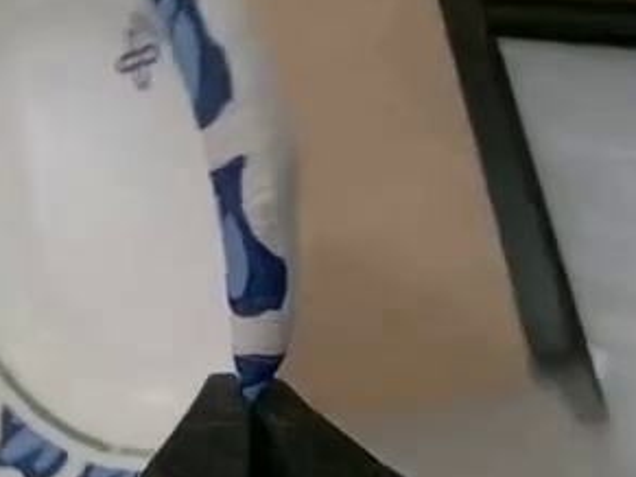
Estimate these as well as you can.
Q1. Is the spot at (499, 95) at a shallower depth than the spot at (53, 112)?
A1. No.

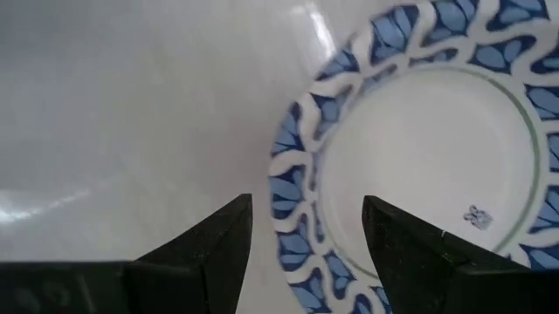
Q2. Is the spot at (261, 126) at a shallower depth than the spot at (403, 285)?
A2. No.

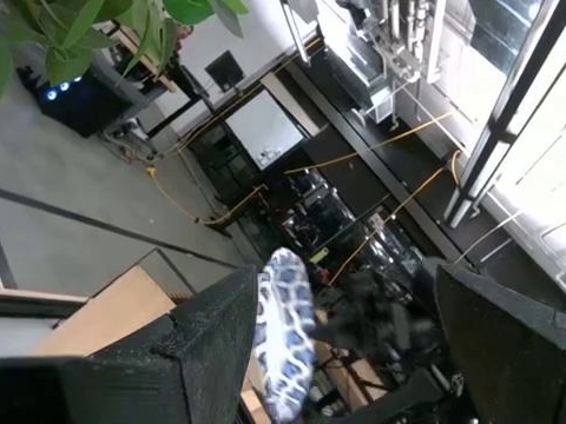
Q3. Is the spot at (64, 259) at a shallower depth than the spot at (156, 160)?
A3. Yes.

